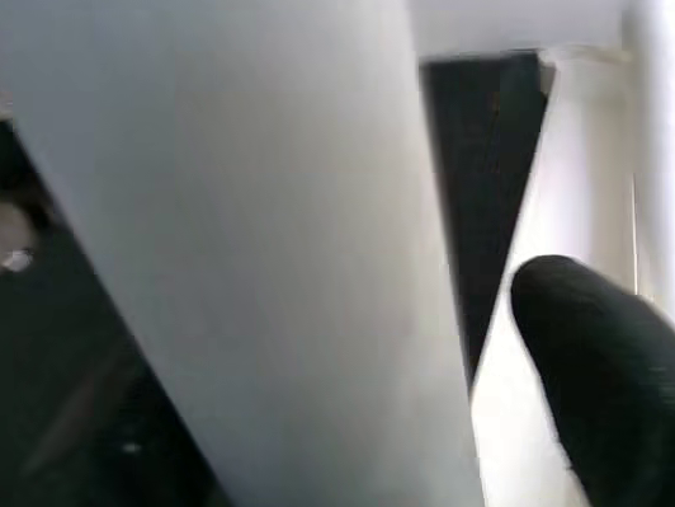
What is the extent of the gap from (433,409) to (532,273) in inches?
1.44

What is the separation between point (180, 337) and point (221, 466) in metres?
0.022

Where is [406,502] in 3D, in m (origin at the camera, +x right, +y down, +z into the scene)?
(0.009, 0.033, 0.069)

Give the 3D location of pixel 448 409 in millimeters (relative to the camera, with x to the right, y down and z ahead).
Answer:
(14, 20, 68)

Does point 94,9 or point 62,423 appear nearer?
point 94,9

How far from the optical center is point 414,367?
0.061 m

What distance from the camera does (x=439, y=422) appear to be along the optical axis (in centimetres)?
6.7

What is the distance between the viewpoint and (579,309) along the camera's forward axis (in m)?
0.075

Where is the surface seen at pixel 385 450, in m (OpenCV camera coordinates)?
(0.006, 0.024, 0.064)

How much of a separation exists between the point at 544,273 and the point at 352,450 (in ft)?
0.152

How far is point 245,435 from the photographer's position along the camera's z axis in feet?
0.201

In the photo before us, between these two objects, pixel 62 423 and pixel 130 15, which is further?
pixel 62 423

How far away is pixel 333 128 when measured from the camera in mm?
50

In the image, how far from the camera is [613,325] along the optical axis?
0.069 m

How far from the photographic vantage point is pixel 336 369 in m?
0.057

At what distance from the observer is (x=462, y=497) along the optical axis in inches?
2.99

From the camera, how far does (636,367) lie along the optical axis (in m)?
0.063

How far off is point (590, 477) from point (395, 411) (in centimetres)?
3.0

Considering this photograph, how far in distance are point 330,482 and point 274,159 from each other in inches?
1.59

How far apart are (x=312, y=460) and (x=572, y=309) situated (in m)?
0.043

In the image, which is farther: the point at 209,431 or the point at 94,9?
the point at 209,431
